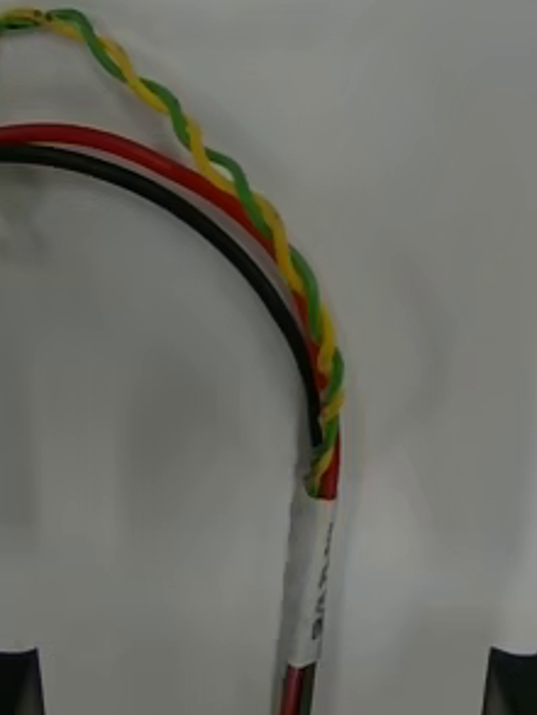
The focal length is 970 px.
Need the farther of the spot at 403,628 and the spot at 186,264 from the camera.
the spot at 403,628
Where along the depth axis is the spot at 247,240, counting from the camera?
~10.1 centimetres
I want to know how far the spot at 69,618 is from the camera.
~12.5 centimetres
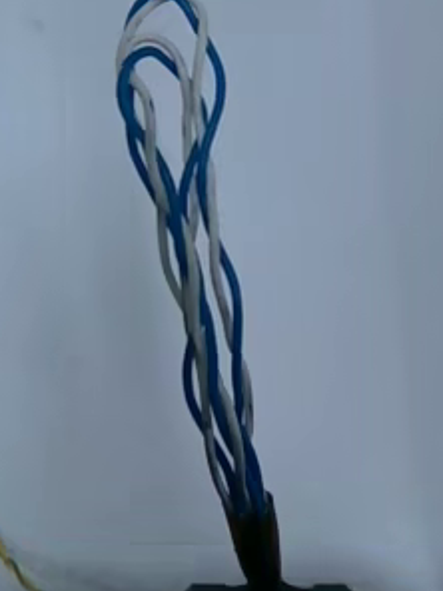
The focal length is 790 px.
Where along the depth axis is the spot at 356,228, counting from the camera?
~18.3 centimetres
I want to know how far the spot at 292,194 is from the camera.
~18.1 centimetres
